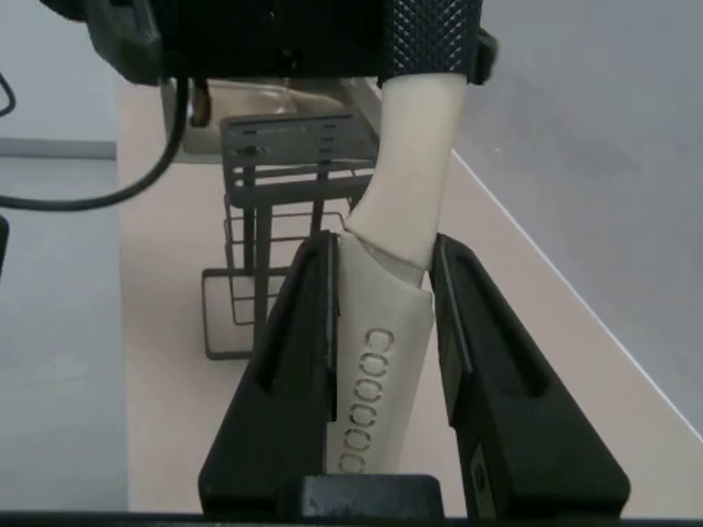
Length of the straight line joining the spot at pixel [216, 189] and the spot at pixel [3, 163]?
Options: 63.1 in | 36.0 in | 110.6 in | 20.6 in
63.1 in
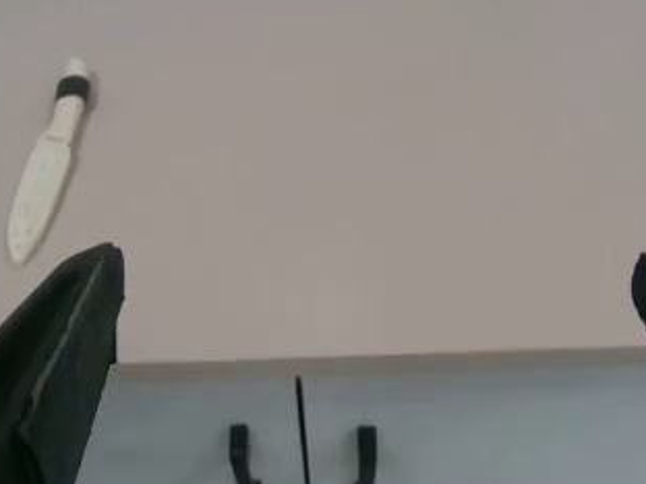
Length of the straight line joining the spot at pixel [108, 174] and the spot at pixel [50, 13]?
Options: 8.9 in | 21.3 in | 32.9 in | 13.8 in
8.9 in
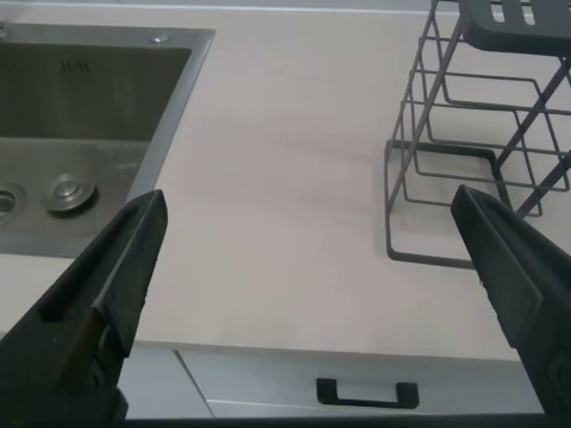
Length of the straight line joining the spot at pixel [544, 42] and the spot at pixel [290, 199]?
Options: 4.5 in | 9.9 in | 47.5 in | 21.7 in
9.9 in
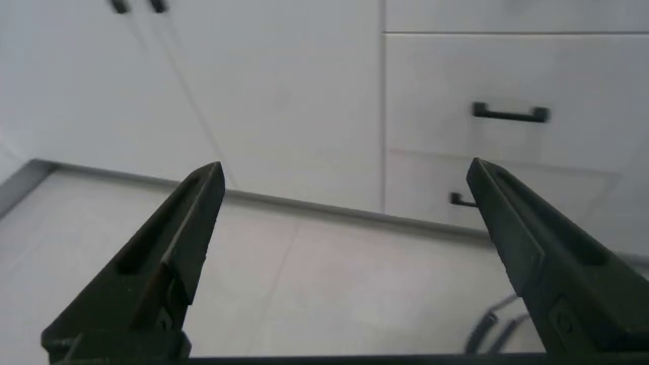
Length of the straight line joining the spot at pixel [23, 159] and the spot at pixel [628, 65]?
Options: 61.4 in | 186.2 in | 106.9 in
61.4 in
